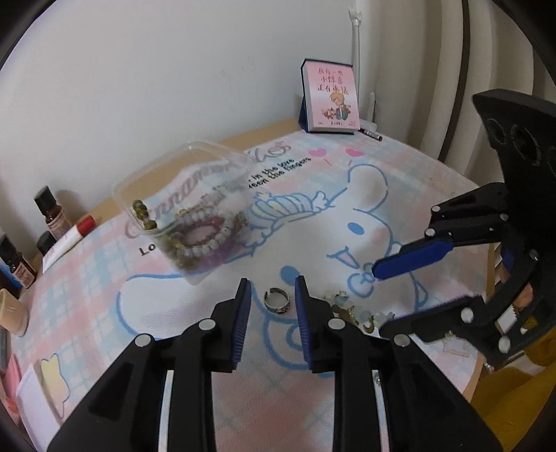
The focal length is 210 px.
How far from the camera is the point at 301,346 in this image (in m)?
0.13

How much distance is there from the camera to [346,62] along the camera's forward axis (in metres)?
0.51

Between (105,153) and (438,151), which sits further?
(438,151)

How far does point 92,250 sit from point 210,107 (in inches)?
12.11

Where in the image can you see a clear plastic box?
(184, 209)

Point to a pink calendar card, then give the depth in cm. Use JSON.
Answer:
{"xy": [332, 96], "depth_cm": 34.0}

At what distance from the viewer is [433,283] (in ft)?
0.51

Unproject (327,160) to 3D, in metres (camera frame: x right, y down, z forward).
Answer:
(0.080, -0.113, 0.308)

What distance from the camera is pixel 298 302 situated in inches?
3.97

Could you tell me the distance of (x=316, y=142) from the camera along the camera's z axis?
339 mm

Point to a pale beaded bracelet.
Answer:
(351, 311)

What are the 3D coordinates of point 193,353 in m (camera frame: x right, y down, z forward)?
(-0.028, 0.041, 0.060)

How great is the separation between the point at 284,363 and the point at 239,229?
0.11 metres

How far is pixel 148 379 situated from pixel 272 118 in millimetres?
510

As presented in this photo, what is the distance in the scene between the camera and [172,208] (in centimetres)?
22.8

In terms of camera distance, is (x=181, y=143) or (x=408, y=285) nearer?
(x=408, y=285)

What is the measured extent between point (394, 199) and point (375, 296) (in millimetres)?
153

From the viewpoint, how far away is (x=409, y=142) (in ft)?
1.78

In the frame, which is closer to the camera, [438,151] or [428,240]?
[428,240]

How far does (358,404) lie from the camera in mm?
41

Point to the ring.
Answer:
(276, 301)

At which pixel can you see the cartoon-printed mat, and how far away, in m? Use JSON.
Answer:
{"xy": [400, 195], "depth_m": 0.249}
